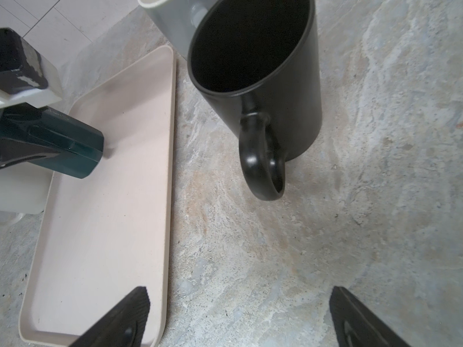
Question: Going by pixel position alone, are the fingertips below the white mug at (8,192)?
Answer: yes

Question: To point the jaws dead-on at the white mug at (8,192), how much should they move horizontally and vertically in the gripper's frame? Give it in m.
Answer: 0.37 meters left and 0.06 meters down

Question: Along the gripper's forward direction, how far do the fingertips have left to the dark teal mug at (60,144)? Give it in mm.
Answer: 194 millimeters

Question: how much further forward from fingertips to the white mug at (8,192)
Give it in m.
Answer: 0.21 meters

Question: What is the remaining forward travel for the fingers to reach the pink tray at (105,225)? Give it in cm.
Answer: 16 centimeters

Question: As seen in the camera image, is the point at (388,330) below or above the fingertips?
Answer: below

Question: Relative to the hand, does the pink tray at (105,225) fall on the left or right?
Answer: left

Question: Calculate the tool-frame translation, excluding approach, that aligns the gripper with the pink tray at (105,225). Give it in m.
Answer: 0.19 meters left and 0.08 meters down

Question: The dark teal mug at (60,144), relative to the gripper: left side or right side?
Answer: left

